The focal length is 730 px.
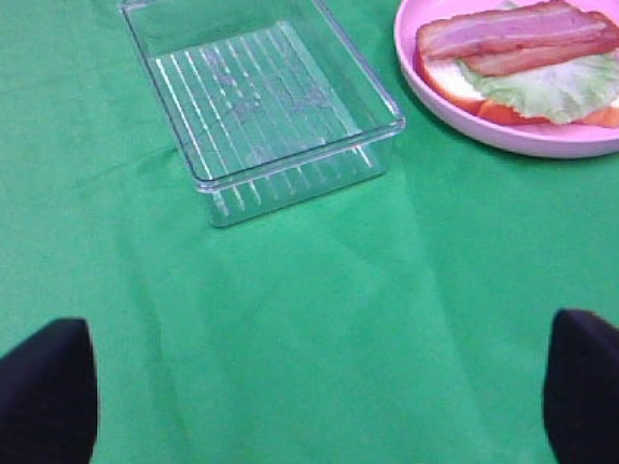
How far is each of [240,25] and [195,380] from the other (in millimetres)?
290

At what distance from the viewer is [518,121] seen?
1.570 feet

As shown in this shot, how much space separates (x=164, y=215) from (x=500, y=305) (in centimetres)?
20.8

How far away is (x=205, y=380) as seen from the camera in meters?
0.388

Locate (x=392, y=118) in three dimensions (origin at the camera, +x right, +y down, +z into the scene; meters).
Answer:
(0.051, -0.069, 0.438)

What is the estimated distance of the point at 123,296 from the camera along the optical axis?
418mm

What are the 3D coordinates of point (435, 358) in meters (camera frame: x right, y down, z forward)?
(0.067, 0.067, 0.394)

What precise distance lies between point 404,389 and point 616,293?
0.138m

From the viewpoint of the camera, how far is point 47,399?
10.3 centimetres

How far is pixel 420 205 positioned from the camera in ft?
1.496

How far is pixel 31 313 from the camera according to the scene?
1.353 ft

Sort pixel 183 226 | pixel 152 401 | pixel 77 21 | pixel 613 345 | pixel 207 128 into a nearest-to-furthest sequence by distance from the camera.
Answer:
1. pixel 613 345
2. pixel 152 401
3. pixel 183 226
4. pixel 207 128
5. pixel 77 21

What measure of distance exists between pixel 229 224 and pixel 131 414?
0.409 feet

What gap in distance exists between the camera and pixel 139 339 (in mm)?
402

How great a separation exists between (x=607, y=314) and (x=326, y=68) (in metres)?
0.253

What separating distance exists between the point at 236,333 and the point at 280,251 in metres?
0.059

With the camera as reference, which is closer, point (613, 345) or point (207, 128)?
point (613, 345)

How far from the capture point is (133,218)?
0.451 m

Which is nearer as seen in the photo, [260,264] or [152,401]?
[152,401]

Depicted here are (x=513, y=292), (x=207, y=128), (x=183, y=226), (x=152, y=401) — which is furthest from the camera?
(x=207, y=128)

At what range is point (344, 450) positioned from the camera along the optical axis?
36.6cm

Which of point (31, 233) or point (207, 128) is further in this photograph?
point (207, 128)

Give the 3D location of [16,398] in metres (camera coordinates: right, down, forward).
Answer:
(-0.036, 0.021, 0.094)
